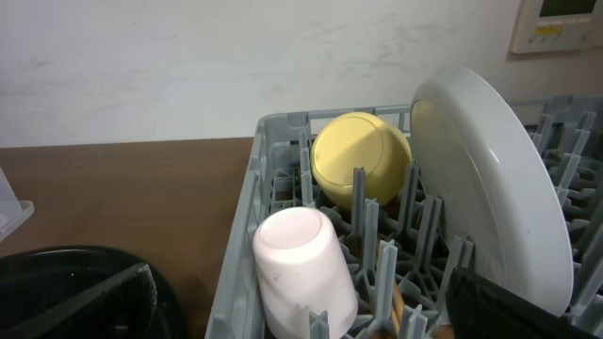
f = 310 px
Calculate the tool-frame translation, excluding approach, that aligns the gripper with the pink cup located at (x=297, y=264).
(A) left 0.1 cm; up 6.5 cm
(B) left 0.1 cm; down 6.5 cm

(B)

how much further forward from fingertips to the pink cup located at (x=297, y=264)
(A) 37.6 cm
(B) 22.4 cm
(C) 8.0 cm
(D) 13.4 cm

(C)

